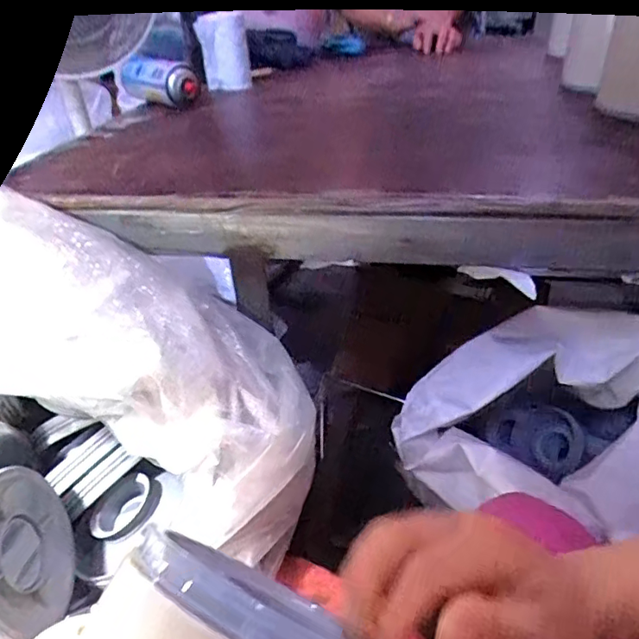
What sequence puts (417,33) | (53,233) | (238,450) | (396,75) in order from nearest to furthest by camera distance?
(238,450), (53,233), (396,75), (417,33)

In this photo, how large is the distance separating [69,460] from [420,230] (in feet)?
1.41

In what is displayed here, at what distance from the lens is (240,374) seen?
500mm

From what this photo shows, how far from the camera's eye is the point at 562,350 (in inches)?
24.36

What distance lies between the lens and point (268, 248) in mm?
518

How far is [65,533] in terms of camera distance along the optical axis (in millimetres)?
505

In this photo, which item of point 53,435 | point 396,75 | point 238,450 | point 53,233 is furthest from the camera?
point 396,75

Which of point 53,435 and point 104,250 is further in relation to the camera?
point 53,435

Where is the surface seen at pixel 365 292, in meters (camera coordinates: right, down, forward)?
(0.094, -0.055, 1.092)

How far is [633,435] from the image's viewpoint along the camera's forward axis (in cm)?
56.9

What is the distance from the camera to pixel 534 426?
74.4 cm

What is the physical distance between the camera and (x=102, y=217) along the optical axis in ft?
1.74

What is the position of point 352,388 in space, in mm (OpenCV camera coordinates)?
(71, 146, 1139)

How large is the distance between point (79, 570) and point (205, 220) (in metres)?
0.35

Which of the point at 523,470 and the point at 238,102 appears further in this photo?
the point at 238,102

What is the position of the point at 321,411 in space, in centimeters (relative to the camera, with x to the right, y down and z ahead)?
(0.5, 19.8, 115.6)

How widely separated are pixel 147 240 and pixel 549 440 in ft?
1.88

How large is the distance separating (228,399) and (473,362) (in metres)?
0.31

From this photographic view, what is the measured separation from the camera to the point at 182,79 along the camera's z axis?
813 mm

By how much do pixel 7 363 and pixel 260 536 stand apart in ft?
0.89

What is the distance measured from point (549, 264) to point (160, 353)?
34.4 centimetres

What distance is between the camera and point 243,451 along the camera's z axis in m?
0.44

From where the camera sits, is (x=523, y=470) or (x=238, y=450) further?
(x=523, y=470)
